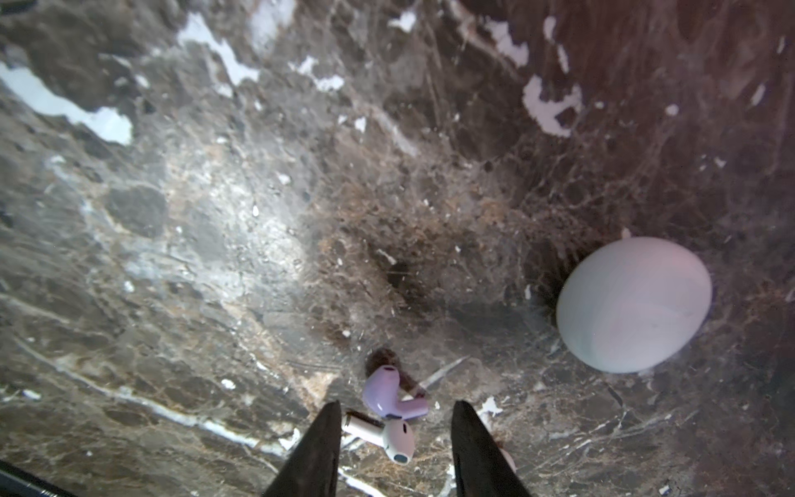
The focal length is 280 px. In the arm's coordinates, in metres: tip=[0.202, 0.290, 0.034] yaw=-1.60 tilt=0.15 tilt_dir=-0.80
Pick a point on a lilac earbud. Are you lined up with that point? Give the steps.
Lilac earbud: at (382, 385)
Spot straight below the gripper: (391, 377)
Gap right in the picture ≈ -0.004 m
Gap up in the picture ≈ -0.002 m
Picture right, in the arm's axes = (cos(yaw), sin(yaw)) = (cos(-1.60), sin(-1.60)) = (-0.029, -1.000)
Picture up, in the arm's axes = (-sin(yaw), cos(yaw)) = (1.000, -0.029)
Move = gap right · picture right + gap up · picture up = -0.004 · (-0.029, -1.000) + (-0.002) · (1.000, -0.029) = (-0.002, 0.004) m
Goal = tip + move = (0.202, 0.290) + (-0.002, 0.004) = (0.200, 0.294) m
Length of the move = √((-0.002)² + 0.004²) = 0.004 m
Lined up (within 0.02 m)? 0.004 < 0.02, so yes
